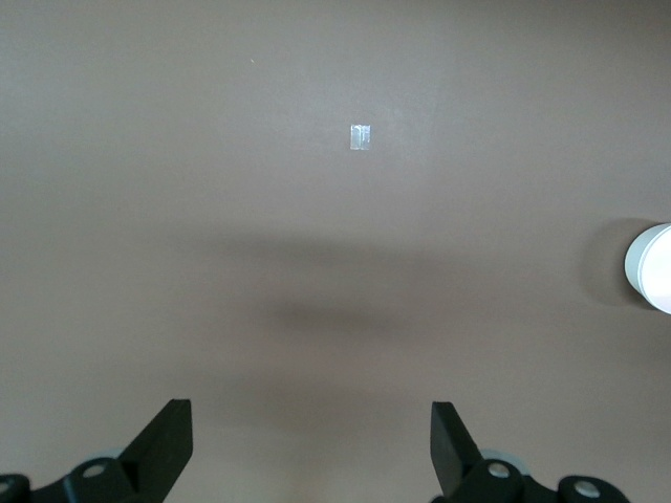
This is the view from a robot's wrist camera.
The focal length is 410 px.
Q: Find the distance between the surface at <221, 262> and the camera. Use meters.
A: The surface at <221, 262> sits about 0.554 meters away.
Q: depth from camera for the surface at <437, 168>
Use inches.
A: 20.4 inches.
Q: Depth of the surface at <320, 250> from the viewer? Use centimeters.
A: Somewhere near 54.7 centimeters.
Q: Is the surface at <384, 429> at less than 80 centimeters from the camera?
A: yes
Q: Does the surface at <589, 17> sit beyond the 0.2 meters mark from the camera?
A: yes
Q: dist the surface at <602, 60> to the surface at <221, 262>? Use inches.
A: About 21.3 inches.
